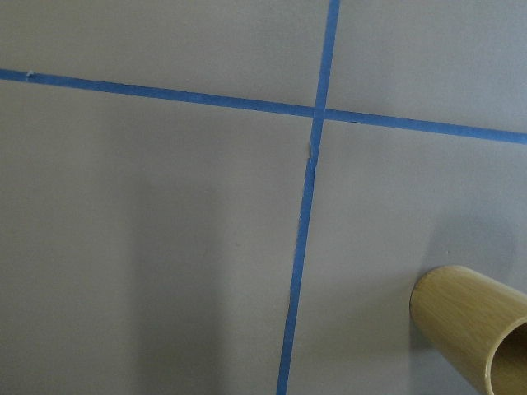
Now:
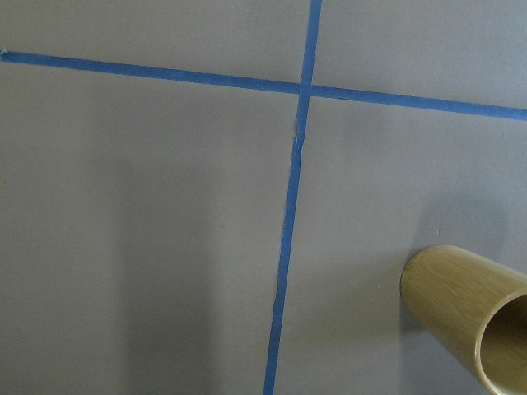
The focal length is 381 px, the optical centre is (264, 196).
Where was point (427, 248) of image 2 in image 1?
[437, 268]
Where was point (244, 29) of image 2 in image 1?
[261, 54]
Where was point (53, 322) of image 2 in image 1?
[70, 335]
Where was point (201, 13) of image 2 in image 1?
[220, 39]
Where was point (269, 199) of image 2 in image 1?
[283, 218]
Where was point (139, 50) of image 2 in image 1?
[160, 74]
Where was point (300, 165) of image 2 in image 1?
[313, 186]
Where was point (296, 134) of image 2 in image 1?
[309, 156]
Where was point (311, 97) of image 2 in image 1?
[325, 120]
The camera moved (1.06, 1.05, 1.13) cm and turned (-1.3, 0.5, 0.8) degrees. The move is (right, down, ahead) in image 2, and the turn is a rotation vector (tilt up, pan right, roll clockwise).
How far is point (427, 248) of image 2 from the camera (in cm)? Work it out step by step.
Match in image 1: (437, 268)
Lens distortion: small
Without the rotation = (437, 268) rotated by (1.3, -0.5, -0.8) degrees = (433, 256)
Shift in y = 256 - 248 = 8 px, too small to triangulate
Depth by eye ≈ 37.1 cm
